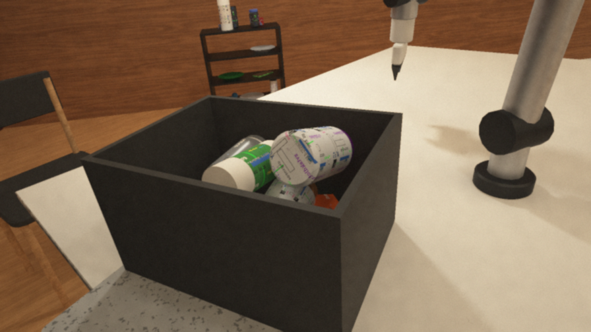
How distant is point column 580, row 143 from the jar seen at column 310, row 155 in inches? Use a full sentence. The 3D distance between the jar seen at column 310, row 155 and point column 580, row 143 comes to 32.8 inches.
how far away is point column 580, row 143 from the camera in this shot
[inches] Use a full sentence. In camera coordinates, point column 580, row 143 has a depth of 36.1 inches.
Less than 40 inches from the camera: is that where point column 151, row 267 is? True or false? True.
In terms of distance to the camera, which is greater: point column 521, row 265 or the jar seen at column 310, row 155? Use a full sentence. For point column 521, row 265 versus the jar seen at column 310, row 155, the deeper object is point column 521, row 265.
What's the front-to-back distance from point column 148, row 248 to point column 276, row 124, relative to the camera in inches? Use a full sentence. The camera's distance to point column 276, row 124 is greater than its distance to point column 148, row 248 by 5.5 inches.
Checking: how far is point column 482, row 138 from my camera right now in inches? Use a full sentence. The range from the camera to point column 482, row 138 is 29.0 inches.
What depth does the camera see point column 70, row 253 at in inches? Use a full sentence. The distance between the lens and point column 70, row 253 is 26.9 inches.
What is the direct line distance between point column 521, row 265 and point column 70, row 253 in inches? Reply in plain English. Straight-line distance, point column 521, row 265 to point column 70, row 253: 31.3 inches.
